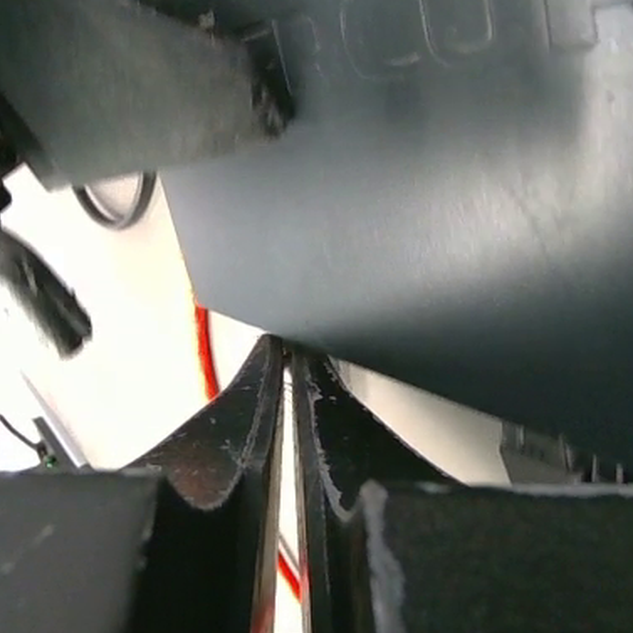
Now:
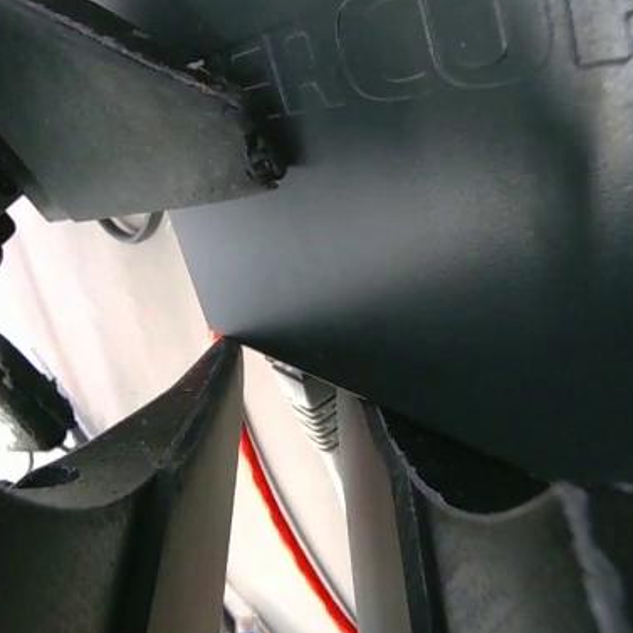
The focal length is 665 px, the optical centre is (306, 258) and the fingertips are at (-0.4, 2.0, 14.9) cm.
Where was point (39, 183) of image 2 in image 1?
[42, 148]
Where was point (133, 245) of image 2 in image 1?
[117, 233]
